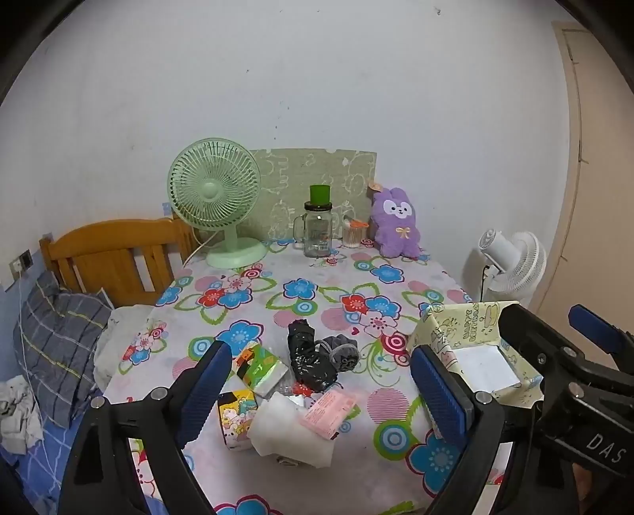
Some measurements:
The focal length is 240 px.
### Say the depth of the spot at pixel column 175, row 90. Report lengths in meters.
0.473

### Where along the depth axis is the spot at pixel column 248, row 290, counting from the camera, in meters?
0.508

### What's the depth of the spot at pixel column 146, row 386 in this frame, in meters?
0.270

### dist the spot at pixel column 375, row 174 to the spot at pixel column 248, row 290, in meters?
0.504

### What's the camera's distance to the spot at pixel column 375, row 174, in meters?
0.688

